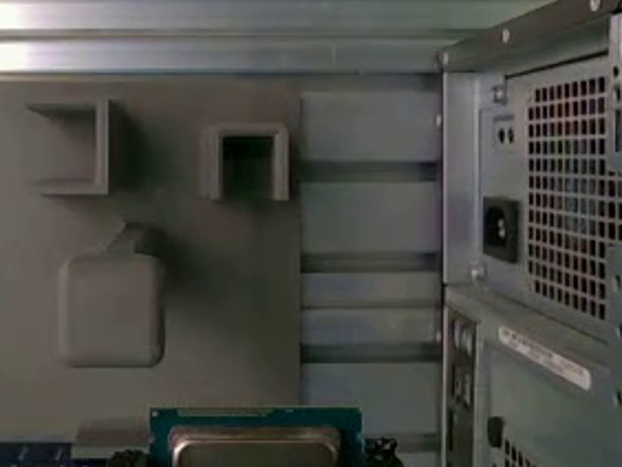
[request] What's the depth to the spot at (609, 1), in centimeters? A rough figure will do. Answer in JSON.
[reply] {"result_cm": 23}
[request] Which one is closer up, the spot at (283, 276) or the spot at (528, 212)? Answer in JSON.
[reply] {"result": "spot at (528, 212)"}
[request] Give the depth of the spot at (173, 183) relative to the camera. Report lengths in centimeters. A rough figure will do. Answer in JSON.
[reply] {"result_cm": 37}
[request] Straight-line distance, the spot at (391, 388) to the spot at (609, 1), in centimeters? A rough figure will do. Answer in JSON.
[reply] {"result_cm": 22}
